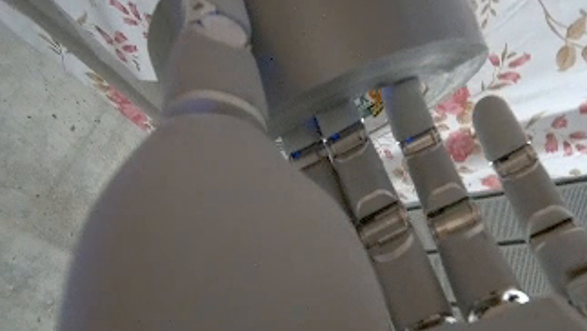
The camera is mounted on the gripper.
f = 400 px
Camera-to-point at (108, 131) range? 36.5 inches
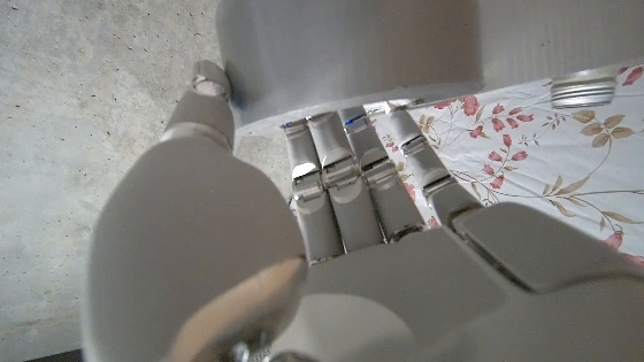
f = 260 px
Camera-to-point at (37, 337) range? 32.3 inches
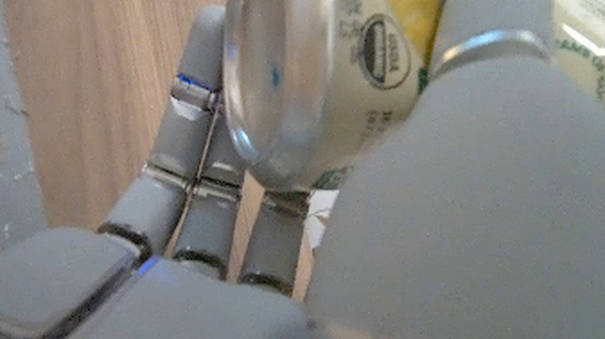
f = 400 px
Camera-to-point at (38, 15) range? 13.5 inches
